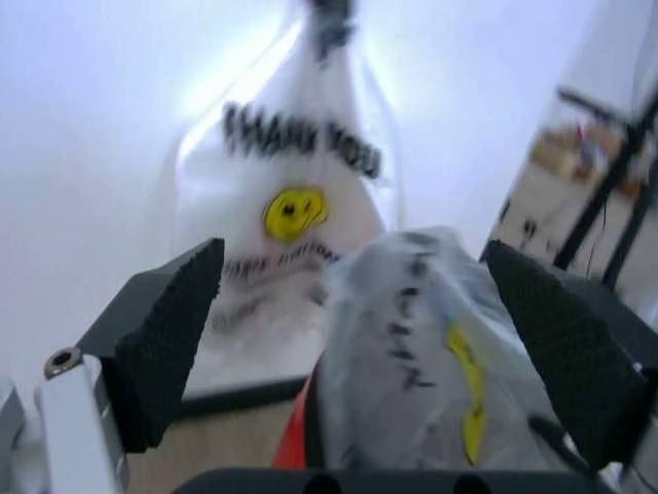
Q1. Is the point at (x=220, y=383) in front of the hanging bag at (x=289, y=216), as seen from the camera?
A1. No.

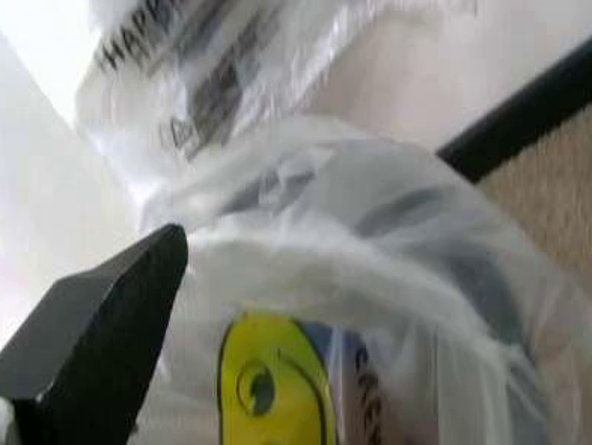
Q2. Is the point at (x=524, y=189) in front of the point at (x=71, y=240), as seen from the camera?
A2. Yes.

